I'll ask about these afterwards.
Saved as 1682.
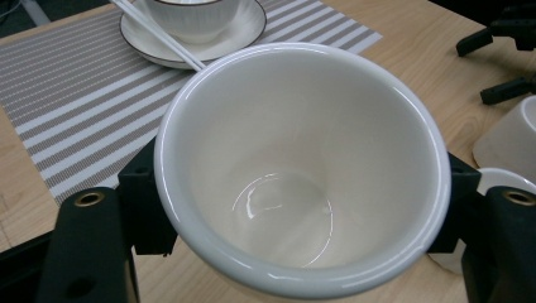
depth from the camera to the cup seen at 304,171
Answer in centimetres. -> Around 12.5 cm.
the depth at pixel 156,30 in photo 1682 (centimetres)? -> The depth is 31.6 cm.
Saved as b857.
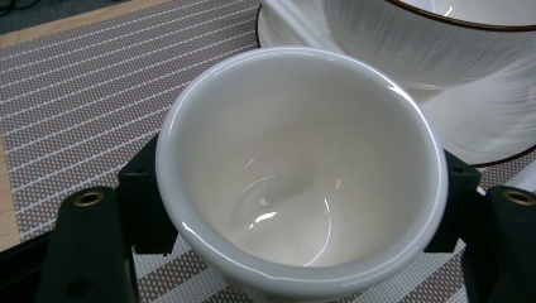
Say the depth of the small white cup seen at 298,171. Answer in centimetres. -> That's 11.7 cm.
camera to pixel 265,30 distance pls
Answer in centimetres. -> Approximately 16.6 cm.
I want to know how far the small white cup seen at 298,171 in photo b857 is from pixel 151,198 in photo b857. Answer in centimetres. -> My estimate is 6.1 cm.
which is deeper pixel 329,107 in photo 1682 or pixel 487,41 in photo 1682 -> I think pixel 487,41 in photo 1682.
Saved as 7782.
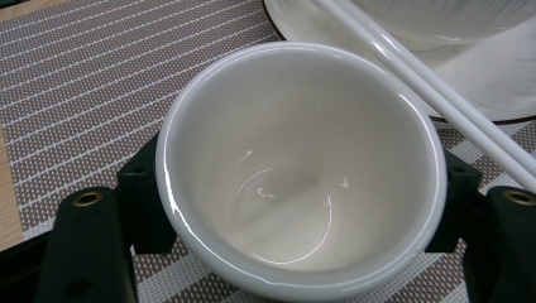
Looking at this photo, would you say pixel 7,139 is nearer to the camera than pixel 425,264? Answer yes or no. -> no
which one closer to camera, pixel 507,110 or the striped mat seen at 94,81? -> Pixel 507,110 is closer to the camera.
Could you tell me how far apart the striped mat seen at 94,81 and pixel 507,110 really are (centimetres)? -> I get 21.2 cm.
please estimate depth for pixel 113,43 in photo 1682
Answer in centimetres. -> Depth: 35.8 cm.
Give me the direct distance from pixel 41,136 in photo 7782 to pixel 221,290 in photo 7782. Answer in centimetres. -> About 12.1 cm, straight-line.
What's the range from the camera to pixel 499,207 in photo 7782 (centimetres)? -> Maybe 6.7 cm.
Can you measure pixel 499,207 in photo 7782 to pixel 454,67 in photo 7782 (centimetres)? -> About 11.9 cm.
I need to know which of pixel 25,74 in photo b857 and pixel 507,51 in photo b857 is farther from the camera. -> Farther: pixel 25,74 in photo b857
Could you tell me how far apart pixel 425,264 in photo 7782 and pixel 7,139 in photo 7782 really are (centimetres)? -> Roughly 20.8 cm.
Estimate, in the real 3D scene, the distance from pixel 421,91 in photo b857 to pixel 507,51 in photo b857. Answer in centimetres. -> Roughly 6.0 cm in a straight line.
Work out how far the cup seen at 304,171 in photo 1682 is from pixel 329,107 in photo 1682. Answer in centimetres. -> Just about 3.4 cm.
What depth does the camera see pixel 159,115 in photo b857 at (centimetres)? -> About 16.5 cm.
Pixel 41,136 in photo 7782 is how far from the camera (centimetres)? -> Somewhere near 14.0 cm.
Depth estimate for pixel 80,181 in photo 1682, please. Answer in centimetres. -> The depth is 24.6 cm.
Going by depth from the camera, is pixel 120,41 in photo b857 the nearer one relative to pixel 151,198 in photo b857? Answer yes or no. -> no
